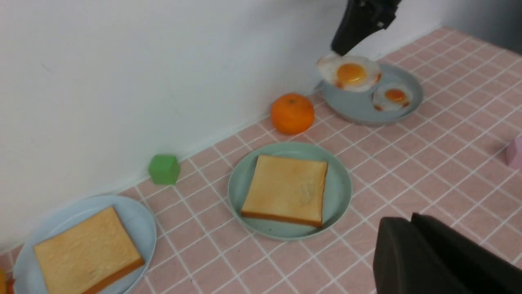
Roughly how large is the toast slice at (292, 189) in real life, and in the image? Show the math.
Actual span ≈ 10.8 cm
Edges: (250, 184), (323, 194)
Span in pixels = √((323 − 250)² + (194 − 184)²) = 74 px
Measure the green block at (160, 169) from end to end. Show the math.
Actual span ≈ 5.3 cm
Edges: (148, 169), (180, 169)
Span in pixels = 180 − 148 = 32 px
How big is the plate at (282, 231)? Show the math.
Actual span ≈ 19.0 cm
Edges: (229, 198), (351, 183)
Span in pixels = √((351 − 229)² + (198 − 183)²) = 123 px
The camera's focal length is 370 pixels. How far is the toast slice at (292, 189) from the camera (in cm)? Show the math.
Distance from the camera = focal length × actual span / span in pixels = 370 × 10.8 / 74 = 54.0 cm
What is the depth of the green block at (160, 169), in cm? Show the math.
Distance from the camera = focal length × actual span / span in pixels = 370 × 5.3 / 32 = 61.3 cm
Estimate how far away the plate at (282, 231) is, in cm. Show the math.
Distance from the camera = focal length × actual span / span in pixels = 370 × 19.0 / 123 = 57.2 cm
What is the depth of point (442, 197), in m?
0.55
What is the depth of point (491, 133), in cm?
63.1
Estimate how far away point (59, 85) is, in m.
0.46
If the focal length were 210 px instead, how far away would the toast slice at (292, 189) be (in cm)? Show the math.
Distance from the camera = focal length × actual span / span in pixels = 210 × 10.8 / 74 = 30.6 cm
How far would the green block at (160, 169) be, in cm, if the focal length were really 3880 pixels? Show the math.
Distance from the camera = focal length × actual span / span in pixels = 3880 × 5.3 / 32 = 642.6 cm
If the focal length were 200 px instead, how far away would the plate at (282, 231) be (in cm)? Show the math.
Distance from the camera = focal length × actual span / span in pixels = 200 × 19.0 / 123 = 30.9 cm
